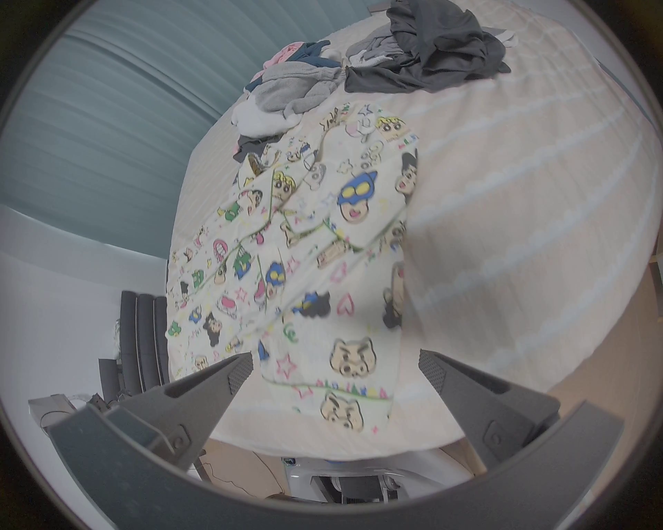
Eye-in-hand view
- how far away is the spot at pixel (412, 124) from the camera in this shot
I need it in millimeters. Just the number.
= 193
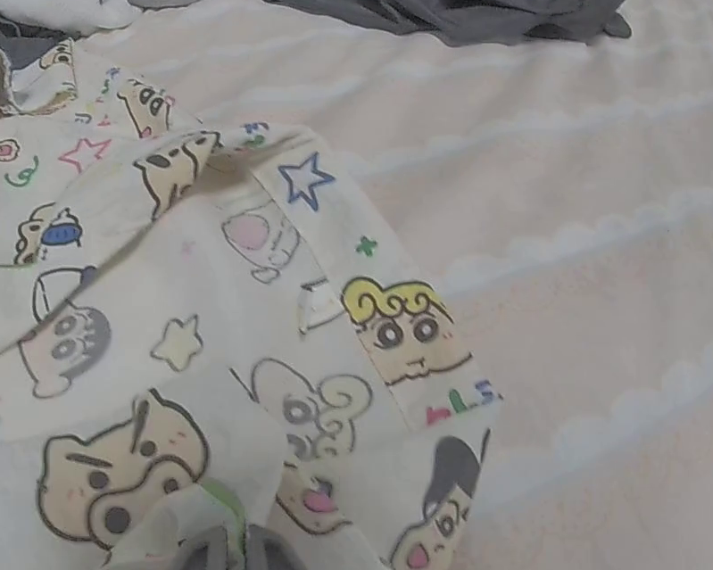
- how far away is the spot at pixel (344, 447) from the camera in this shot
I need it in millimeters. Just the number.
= 140
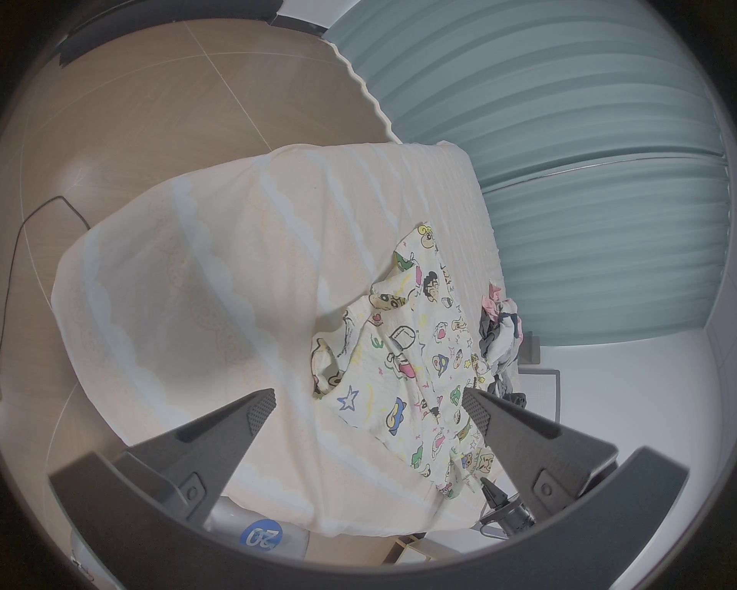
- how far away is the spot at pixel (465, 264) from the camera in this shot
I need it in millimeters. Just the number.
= 533
